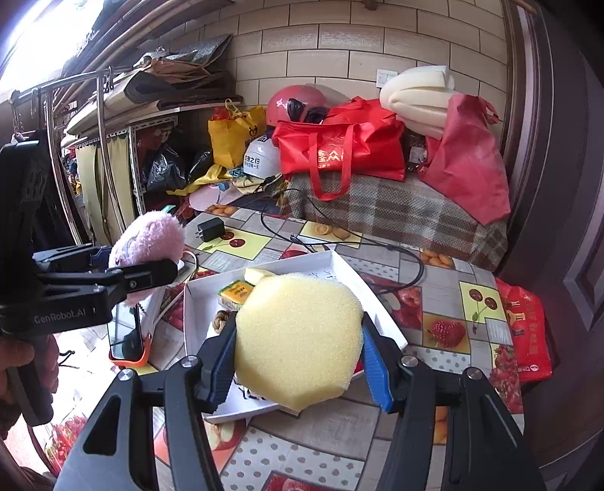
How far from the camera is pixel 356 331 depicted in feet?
0.316

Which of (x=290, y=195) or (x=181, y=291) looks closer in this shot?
(x=181, y=291)

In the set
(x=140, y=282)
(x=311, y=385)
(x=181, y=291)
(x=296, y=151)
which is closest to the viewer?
(x=311, y=385)

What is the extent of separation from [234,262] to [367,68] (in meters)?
0.872

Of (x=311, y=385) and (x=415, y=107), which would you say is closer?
(x=311, y=385)

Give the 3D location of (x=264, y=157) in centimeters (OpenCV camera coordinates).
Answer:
(-13.0, -36.0, 79.7)

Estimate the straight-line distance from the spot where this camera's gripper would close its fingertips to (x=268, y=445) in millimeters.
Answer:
223

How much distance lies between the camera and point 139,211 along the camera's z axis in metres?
0.935

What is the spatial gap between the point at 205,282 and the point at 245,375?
34.2cm

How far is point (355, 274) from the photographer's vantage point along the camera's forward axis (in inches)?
16.26

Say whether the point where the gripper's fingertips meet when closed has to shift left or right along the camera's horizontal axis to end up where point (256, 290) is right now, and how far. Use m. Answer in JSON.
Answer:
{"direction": "left", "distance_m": 0.023}

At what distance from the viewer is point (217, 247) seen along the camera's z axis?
547 millimetres

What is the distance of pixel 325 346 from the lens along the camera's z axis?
0.091 meters

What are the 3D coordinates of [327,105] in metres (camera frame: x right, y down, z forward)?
(0.099, -0.528, 0.697)

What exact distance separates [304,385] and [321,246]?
1.592 ft

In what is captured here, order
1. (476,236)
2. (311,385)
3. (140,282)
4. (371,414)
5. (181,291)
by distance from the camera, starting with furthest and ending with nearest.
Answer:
(476,236) → (181,291) → (371,414) → (140,282) → (311,385)

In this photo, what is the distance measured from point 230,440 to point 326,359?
0.253 metres

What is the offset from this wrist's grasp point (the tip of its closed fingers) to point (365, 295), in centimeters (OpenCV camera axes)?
(11.4, 3.5, 26.4)

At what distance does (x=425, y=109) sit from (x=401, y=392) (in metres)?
0.726

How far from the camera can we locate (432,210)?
56.9cm

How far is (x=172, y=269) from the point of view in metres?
0.146

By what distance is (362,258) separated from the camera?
52.9 cm

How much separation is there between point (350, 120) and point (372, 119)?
0.063 metres

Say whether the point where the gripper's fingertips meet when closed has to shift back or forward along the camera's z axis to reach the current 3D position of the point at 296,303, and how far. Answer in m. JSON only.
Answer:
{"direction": "back", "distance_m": 0.025}

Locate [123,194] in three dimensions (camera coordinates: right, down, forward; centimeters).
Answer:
(-88.2, -30.1, 88.5)

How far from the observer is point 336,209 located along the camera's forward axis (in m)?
0.716

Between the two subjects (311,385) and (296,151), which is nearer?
(311,385)
